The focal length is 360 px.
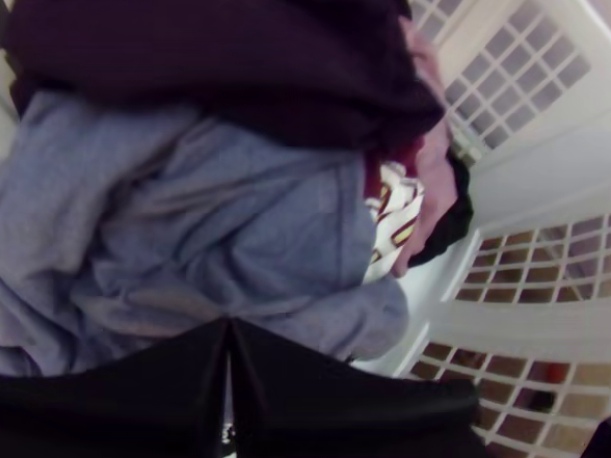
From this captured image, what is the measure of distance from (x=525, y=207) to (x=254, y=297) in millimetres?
287

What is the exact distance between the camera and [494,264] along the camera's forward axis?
307mm

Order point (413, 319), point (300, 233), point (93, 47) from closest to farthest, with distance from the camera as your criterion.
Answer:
point (93, 47) → point (300, 233) → point (413, 319)

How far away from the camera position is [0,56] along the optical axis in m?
0.12

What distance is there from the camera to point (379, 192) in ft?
0.71

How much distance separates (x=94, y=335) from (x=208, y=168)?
0.12m

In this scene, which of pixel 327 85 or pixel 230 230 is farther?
pixel 230 230

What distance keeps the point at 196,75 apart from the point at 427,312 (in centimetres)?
29.2

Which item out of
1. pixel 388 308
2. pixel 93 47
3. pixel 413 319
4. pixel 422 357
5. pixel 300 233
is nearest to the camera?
pixel 93 47

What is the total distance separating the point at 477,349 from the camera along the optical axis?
251mm

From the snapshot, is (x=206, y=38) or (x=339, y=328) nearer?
(x=206, y=38)

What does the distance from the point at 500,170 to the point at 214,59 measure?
1.029ft

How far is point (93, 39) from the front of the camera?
11.9 cm

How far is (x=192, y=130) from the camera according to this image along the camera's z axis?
14.8 cm

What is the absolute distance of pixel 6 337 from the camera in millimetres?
144

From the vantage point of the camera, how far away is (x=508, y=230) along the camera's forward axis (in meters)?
0.32

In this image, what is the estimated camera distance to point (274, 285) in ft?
0.59

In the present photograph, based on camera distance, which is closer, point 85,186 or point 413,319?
point 85,186

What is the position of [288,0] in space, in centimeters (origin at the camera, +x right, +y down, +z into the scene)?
(-0.3, -12.3, 16.5)

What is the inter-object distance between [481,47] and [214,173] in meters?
0.28

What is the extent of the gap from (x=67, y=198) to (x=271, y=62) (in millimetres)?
103

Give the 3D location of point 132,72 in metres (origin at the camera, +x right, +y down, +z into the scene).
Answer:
(-0.067, -0.064, 0.122)

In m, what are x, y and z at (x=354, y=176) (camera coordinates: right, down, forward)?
(0.028, -0.029, 0.199)
